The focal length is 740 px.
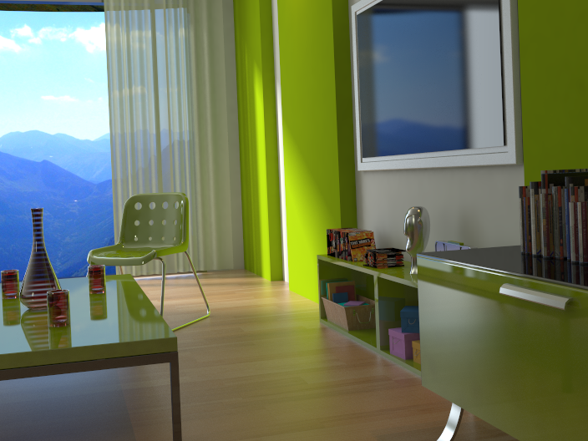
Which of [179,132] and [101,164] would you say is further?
[101,164]

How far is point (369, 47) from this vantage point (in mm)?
3942

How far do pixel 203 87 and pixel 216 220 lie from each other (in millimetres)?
1171

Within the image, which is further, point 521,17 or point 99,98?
point 99,98

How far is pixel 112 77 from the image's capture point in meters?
6.20

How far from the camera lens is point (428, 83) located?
3.34 meters

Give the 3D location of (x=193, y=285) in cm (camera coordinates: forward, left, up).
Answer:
(582, 79, -51)

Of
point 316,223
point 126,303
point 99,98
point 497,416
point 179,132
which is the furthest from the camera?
point 99,98

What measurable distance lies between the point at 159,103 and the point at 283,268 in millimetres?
1807

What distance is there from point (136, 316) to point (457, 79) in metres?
1.62

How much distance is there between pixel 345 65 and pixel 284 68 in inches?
39.7

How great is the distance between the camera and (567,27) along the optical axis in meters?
2.32

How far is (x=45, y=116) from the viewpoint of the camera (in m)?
12.0

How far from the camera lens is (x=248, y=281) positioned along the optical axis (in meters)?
5.94

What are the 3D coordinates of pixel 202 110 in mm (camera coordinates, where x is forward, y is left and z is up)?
(6434, 802, 962)

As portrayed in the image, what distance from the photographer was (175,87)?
6320 millimetres

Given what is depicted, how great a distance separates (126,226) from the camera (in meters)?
4.56

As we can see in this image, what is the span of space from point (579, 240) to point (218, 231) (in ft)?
15.7

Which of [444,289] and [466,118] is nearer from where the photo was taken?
[444,289]

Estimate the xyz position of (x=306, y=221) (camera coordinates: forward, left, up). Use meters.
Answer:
(4.92, -0.08, -0.01)

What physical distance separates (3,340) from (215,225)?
4138 millimetres

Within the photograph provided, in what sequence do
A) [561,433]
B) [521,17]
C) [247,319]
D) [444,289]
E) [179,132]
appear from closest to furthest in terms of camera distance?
[561,433] < [444,289] < [521,17] < [247,319] < [179,132]

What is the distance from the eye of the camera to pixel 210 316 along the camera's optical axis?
14.8ft
